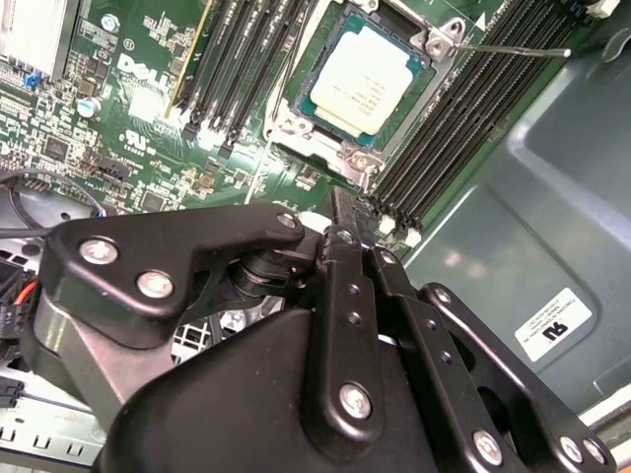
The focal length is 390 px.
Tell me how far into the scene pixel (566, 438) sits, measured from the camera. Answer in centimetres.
about 8.3 cm

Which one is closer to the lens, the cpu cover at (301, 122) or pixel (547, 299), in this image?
pixel (547, 299)

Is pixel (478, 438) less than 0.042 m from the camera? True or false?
false

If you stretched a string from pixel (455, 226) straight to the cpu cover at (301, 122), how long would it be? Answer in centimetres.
about 11.2 cm

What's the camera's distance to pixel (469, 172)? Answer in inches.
about 9.3 in

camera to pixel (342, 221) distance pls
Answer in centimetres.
about 13.8 cm

